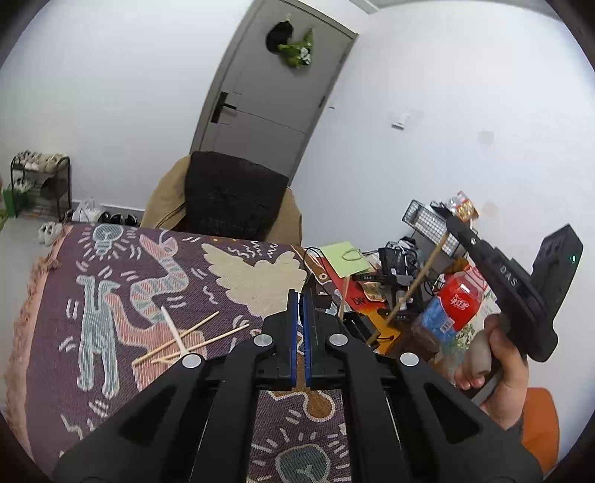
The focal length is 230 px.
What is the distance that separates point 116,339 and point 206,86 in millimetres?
1584

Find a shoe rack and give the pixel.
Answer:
(41,178)

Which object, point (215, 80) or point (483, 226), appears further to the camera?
point (215, 80)

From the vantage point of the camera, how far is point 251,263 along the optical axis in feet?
1.80

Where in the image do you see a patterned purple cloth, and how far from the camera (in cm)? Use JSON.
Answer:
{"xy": [111, 268], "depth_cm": 34.0}

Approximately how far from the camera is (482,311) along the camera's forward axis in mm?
434

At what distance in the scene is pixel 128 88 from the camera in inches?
37.93

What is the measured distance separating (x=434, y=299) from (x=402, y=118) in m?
1.02

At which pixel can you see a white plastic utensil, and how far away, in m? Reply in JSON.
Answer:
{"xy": [172, 327], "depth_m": 0.306}

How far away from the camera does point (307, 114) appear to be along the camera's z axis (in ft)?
5.38

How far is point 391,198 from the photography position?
41.61 inches

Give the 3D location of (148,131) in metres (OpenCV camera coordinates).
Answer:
(-1.041, -0.749, 1.225)

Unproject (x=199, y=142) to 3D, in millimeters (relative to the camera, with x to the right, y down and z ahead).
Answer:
(-705, -694, 1449)

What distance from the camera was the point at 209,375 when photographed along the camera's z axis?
0.06 metres

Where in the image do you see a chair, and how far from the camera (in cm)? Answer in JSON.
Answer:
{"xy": [234, 197], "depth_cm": 63.2}

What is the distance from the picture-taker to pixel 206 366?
6.0 cm

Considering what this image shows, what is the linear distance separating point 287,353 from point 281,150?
1.84m

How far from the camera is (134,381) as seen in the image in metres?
0.21

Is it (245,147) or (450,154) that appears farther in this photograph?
(245,147)

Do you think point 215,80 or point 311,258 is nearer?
point 311,258

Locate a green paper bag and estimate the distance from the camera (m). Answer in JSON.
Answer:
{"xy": [346, 256], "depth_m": 0.734}

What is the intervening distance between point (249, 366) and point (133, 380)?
0.985 feet
